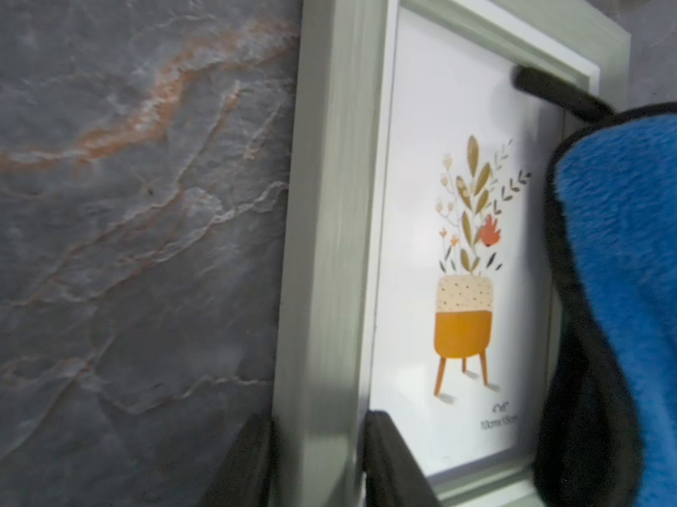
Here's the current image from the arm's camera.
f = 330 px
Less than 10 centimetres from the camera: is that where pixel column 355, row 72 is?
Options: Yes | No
Yes
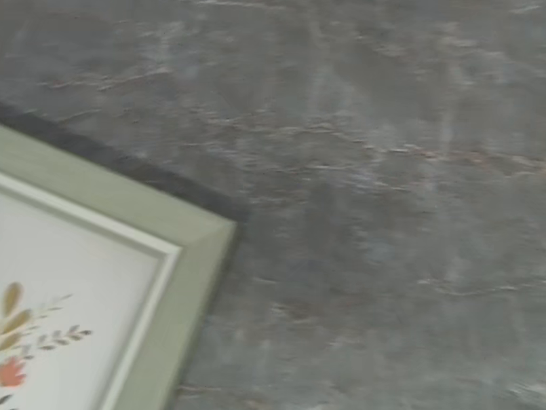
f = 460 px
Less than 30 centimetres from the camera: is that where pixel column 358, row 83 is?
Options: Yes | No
Yes
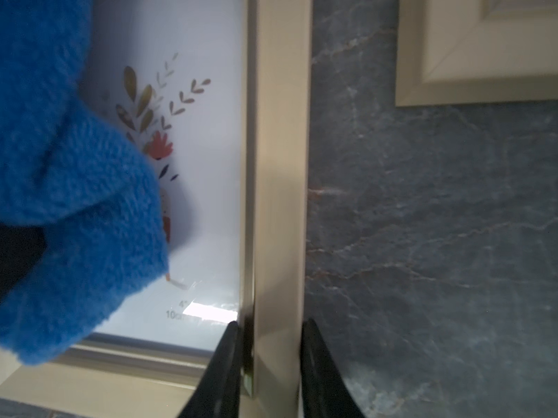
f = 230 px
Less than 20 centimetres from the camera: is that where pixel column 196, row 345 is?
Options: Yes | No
Yes
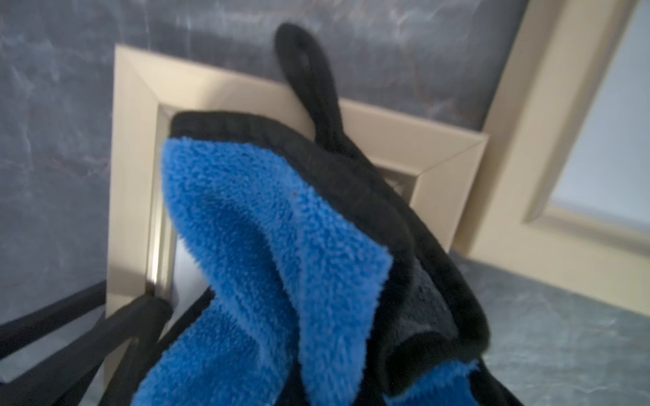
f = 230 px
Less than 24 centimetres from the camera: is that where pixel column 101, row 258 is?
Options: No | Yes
Yes
